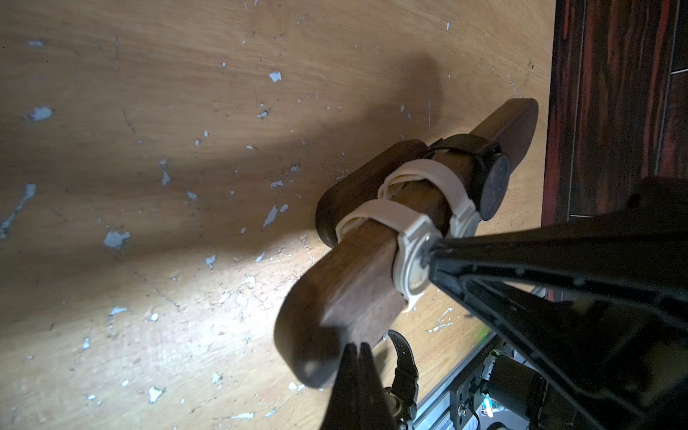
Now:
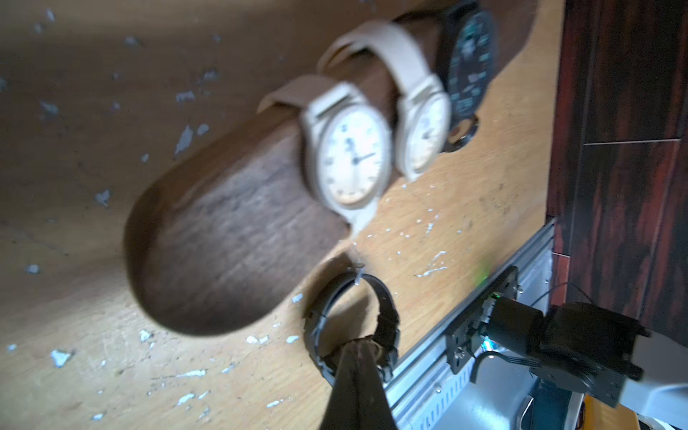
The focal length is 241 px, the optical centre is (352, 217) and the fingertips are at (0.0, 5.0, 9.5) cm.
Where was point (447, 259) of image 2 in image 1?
[453, 316]
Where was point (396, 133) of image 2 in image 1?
[445, 239]
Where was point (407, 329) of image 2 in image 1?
[417, 383]
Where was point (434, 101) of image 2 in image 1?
[471, 215]
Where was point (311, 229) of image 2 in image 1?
[387, 307]
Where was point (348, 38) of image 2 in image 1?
[410, 171]
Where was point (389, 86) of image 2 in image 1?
[442, 206]
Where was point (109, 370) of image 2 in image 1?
[185, 408]
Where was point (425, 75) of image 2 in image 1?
[467, 200]
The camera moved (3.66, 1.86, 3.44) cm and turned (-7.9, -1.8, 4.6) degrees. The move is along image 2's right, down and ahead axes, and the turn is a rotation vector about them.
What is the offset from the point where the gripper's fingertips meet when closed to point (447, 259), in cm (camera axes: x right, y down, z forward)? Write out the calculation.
Match in image 1: (453, 316)
Lens distortion: small
Corrected for the turn = (453, 316) rotated by (7.9, 1.8, -4.6) degrees = (464, 272)
Parallax in x = 464 - 447 = 17 px
Pixels from centre = 464 - 352 = 112 px
Depth = (focal length * move right - pixels from centre * move ahead) / parallax = (241 * 3.66 - 112 * 3.44) / 17 = (882.06 - 385.28) / 17 = 496.78 / 17 = 29.2 cm
Right of the camera ≈ 11.5 cm
Down from the camera ≈ 4.8 cm
Offset = (right, down, depth) - fingertips = (11.5, 4.8, 29.2) - (0.0, 5.0, 9.5) = (11.5, -0.2, 19.7) cm
Between the fingers? no
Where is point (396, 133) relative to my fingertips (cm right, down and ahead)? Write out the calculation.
Match in image 1: (445, 239)
Lens distortion: small, but non-square pixels can throw off triangulation
Depth by eye ≈ 8.9 cm
Right of the camera ≈ 1.7 cm
Down from the camera ≈ -2.9 cm
Offset = (right, down, depth) - fingertips = (1.7, -2.9, 8.9) - (0.0, 5.0, 9.5) = (1.7, -7.9, -0.6) cm
Between the fingers? no
